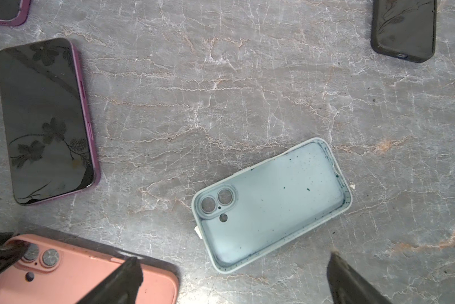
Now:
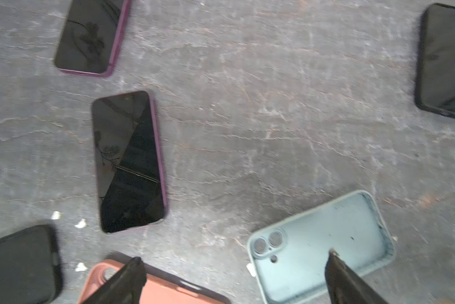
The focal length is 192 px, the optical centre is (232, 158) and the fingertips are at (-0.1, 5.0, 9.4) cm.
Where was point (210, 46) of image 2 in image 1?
out of view
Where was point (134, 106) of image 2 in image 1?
[50, 56]
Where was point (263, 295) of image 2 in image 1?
[211, 257]
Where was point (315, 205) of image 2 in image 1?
[268, 158]
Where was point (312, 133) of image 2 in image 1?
[264, 82]
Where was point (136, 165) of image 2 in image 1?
[57, 125]
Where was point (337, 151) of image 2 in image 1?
[291, 99]
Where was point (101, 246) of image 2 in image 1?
[18, 221]
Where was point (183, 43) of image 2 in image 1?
out of view
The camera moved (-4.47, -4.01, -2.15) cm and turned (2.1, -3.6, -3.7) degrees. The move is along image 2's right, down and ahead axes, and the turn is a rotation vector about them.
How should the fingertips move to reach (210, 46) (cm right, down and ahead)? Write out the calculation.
Match in image 1: out of view, so can't triangulate
Estimated depth ≈ 25.5 cm
Right of the camera ≈ -3.0 cm
Down from the camera ≈ -14.0 cm
From the fingertips = (right, down, depth) - fingertips = (-3.0, -14.0, 25.5) - (-0.1, 5.0, 9.4) = (-2.9, -19.0, 16.1) cm
Would the fingertips close on that exact spot? no
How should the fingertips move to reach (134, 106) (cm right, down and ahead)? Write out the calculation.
Match in image 1: (50, 56)
Lens distortion: small
Corrected for the turn = (50, 56) rotated by (-2.1, 3.6, 3.7) degrees = (81, 60)
Shift in x = 81 - 134 = -53 px
Pixels from centre = 81 - 232 = -151 px
Depth = (focal length × move right - pixels from centre × move ahead) / shift = (192 × (-4.47) - (-151) × (-2.15)) / (-53) = (-858.24 - 324.65) / (-53) = -1182.89 / (-53) = 22.3 cm
Right of the camera ≈ -11.5 cm
Down from the camera ≈ -5.7 cm
From the fingertips = (right, down, depth) - fingertips = (-11.5, -5.7, 22.3) - (-0.1, 5.0, 9.4) = (-11.4, -10.7, 12.9) cm
Would the fingertips close on that exact spot? no
